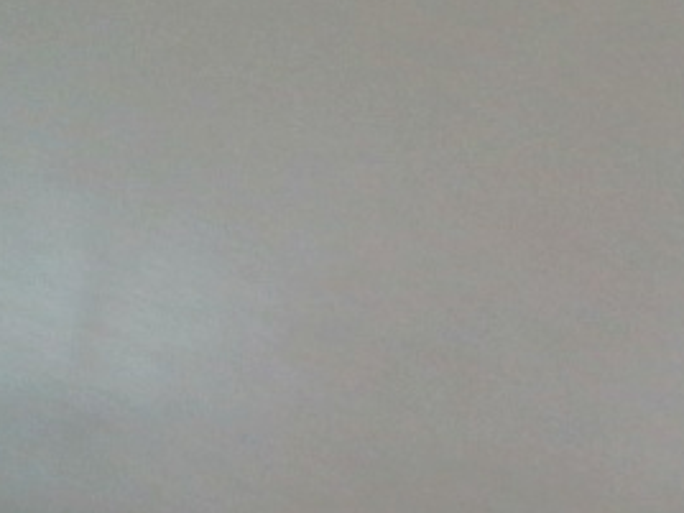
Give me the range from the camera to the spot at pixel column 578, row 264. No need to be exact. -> Approx. 18 inches
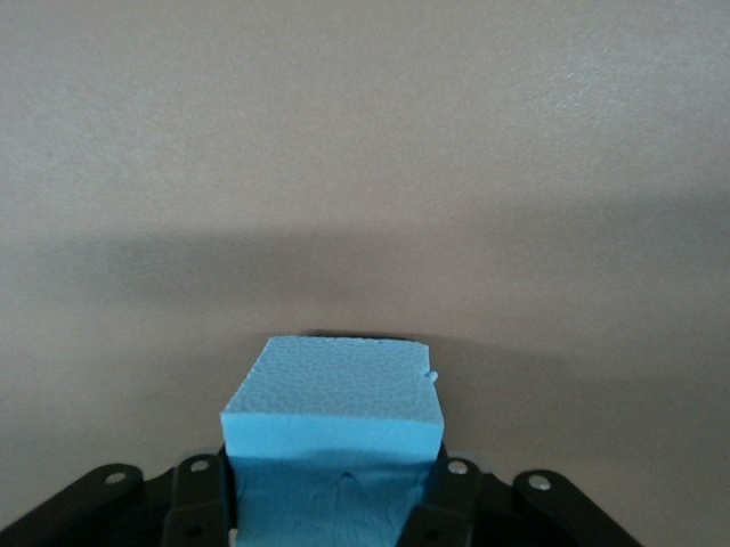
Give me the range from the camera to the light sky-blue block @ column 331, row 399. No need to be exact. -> Approx. 5 inches
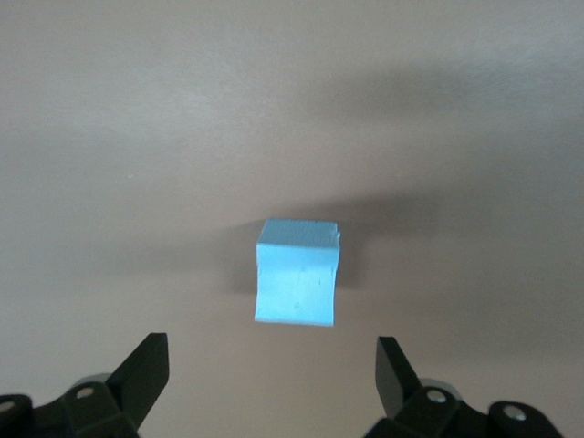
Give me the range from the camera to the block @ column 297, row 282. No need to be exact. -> Approx. 10 inches
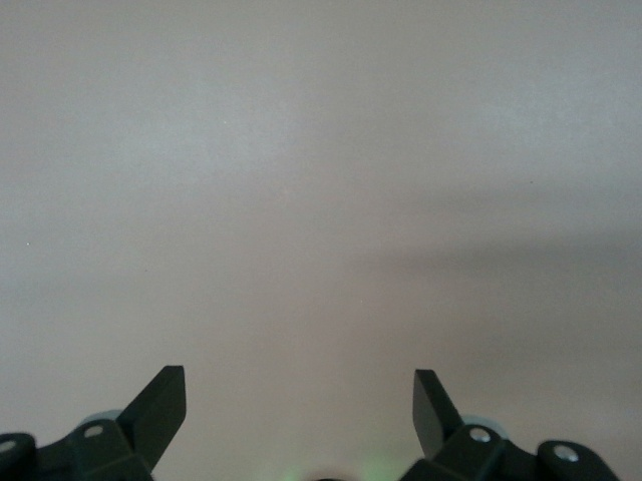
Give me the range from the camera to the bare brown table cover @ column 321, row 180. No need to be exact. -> Approx. 23 inches
